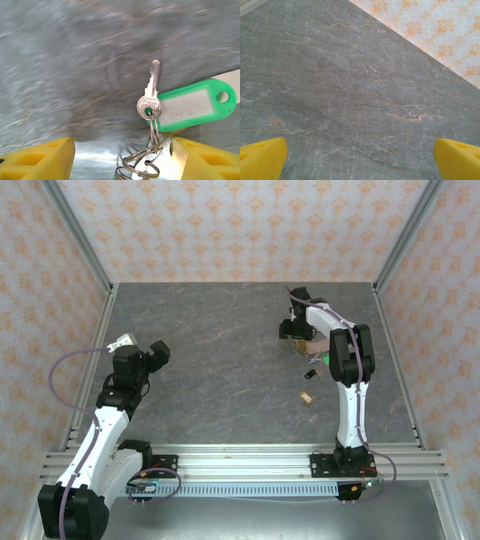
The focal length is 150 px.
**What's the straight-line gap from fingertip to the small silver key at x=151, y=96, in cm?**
Distance is 3.6 centimeters.

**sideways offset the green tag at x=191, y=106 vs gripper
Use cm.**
It's 4.1 centimeters to the right.

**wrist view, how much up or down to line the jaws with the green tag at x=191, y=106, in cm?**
Jog 2.6 centimeters up.

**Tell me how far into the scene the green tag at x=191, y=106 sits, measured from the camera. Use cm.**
I'd say 8.6 centimeters.

